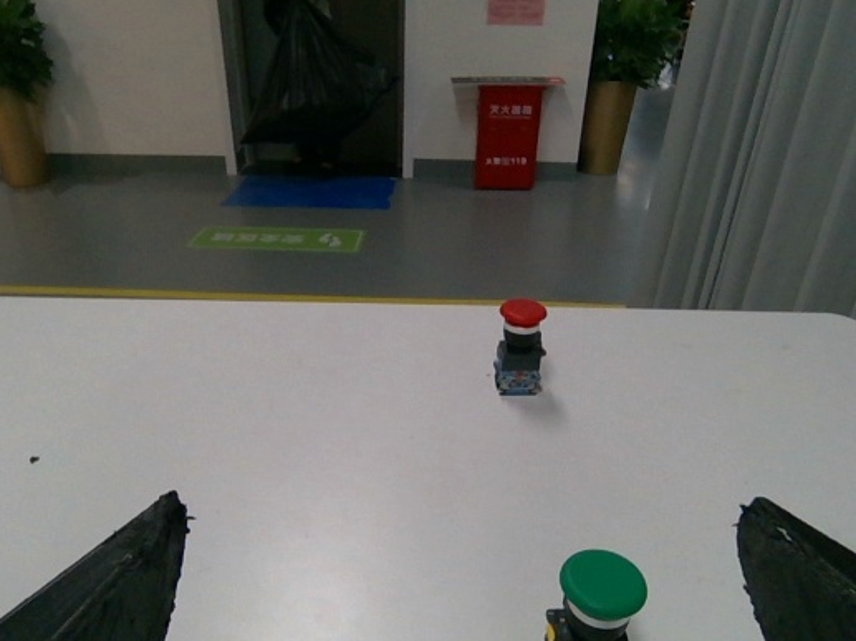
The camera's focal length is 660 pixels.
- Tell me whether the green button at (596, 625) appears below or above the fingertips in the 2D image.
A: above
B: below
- B
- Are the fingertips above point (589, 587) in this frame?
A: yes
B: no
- A
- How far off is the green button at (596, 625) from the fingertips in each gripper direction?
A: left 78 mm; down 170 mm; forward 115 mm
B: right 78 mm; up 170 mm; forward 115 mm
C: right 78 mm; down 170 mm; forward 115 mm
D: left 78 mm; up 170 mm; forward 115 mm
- C
